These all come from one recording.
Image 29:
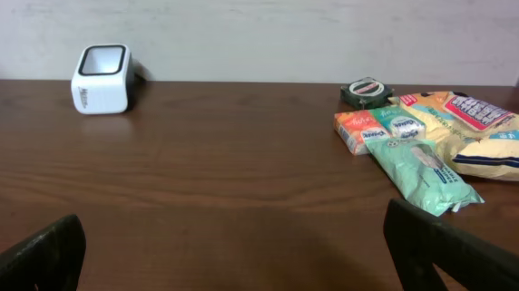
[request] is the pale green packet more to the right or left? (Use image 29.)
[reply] right
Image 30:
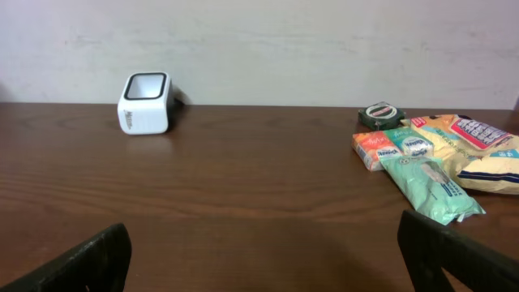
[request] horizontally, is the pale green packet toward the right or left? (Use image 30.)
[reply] right
